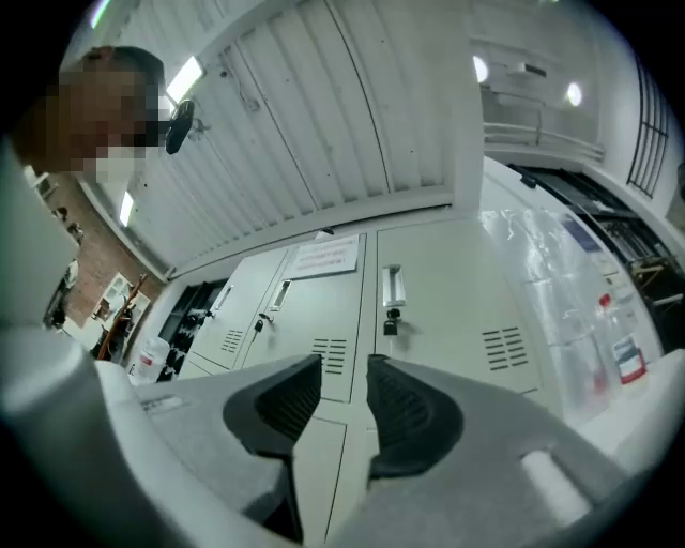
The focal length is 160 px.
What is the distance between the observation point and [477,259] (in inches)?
11.49

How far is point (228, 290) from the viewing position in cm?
54.7

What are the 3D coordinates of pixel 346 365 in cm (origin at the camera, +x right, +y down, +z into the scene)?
(0.4, 15.4, 24.8)

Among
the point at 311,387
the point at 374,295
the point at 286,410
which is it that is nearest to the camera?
the point at 286,410

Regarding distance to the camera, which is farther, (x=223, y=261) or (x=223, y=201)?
(x=223, y=261)

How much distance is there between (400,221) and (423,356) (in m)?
1.256

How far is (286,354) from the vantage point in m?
0.296

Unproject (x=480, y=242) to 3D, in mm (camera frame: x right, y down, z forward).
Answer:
(327, -74, 318)

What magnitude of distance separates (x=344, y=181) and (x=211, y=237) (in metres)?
2.220

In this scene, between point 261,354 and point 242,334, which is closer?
point 261,354

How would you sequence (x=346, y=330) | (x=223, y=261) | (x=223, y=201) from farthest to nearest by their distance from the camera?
(x=223, y=261) > (x=223, y=201) > (x=346, y=330)

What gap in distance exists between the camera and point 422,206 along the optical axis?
4.065 ft

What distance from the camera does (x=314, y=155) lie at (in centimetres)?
121.0

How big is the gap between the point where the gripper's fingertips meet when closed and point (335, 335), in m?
0.197

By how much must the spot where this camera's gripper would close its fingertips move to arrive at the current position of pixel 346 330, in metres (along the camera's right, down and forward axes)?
(0.012, 0.054, 0.187)

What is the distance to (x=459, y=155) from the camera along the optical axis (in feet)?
2.696

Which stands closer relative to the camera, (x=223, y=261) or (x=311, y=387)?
(x=311, y=387)

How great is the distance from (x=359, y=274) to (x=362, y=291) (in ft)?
0.170

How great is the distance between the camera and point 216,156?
1.196 m

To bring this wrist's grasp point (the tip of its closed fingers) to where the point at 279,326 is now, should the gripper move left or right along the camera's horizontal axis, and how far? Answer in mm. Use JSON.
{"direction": "left", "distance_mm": 141}

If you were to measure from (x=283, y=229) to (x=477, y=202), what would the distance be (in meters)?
1.901

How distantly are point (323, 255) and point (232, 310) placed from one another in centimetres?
34.5

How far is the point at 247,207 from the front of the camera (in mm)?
1661

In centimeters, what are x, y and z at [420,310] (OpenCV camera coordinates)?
(13.6, 6.7, 27.0)

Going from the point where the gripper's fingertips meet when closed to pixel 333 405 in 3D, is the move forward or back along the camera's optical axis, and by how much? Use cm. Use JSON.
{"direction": "forward", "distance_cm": 10.2}

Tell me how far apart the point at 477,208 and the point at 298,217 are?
175.2 centimetres

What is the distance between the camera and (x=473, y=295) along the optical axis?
248 millimetres
